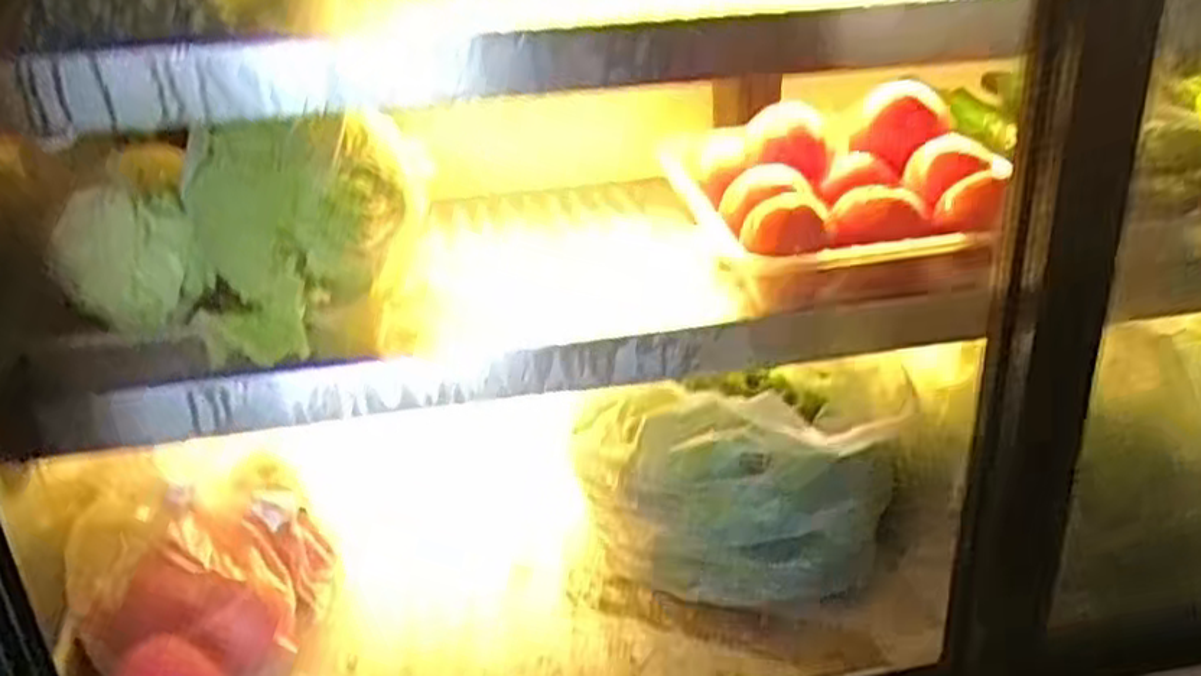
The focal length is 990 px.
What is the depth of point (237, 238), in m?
0.550
